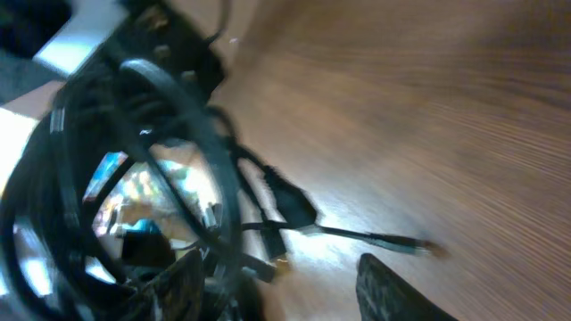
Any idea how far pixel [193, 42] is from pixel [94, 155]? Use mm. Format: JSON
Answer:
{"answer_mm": 107}
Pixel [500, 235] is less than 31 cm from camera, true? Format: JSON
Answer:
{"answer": true}
